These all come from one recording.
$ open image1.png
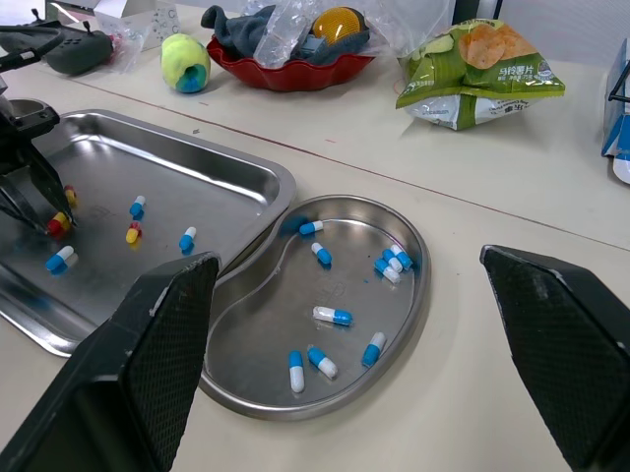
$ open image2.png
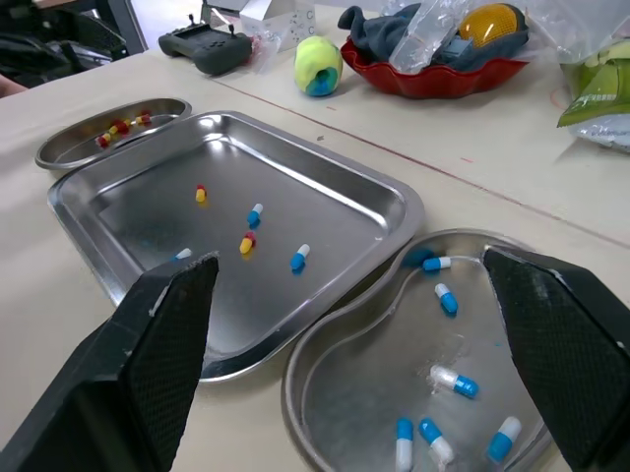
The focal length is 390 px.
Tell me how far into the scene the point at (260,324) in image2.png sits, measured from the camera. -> Roughly 24.1cm
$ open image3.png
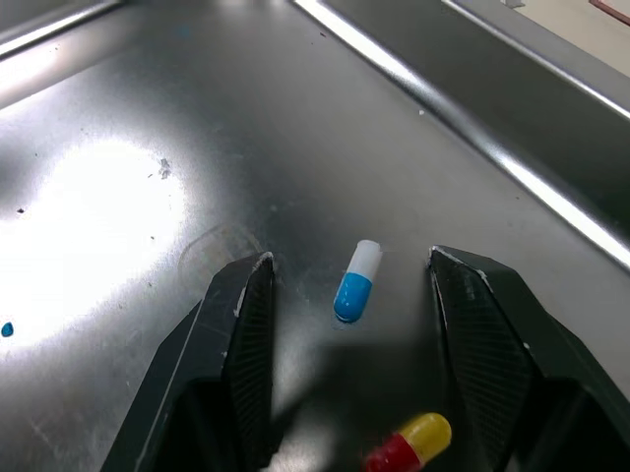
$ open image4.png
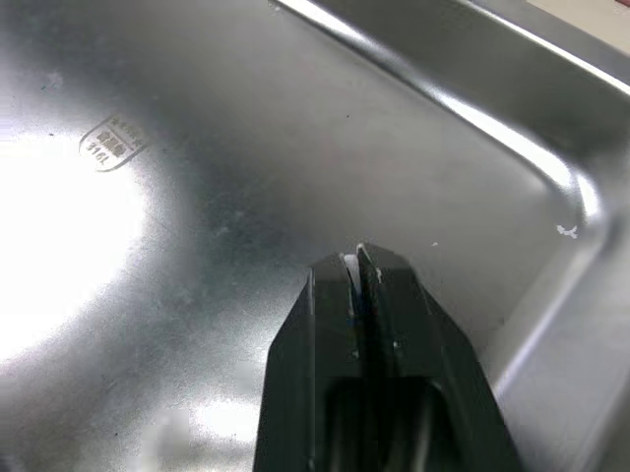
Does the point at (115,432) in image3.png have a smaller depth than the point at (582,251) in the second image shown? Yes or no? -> Yes
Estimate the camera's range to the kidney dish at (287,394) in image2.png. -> Roughly 18.1cm
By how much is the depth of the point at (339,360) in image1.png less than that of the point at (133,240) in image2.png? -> 10.5cm
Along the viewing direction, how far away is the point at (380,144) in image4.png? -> Roughly 12.5cm
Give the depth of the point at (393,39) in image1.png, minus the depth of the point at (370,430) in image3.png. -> 35.3cm
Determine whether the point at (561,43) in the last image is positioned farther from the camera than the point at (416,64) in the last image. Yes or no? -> No
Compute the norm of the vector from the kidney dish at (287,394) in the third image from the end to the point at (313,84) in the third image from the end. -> Roughly 39.0cm
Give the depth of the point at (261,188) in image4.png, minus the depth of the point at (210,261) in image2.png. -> 2.4cm
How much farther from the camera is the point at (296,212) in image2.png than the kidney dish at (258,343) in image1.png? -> 9.9cm
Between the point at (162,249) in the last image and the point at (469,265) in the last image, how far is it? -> Roughly 8.7cm
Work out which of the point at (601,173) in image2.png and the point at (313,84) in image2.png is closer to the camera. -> The point at (601,173) in image2.png
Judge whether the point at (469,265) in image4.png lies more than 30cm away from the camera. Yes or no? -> No
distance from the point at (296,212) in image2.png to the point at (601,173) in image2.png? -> Roughly 25.3cm
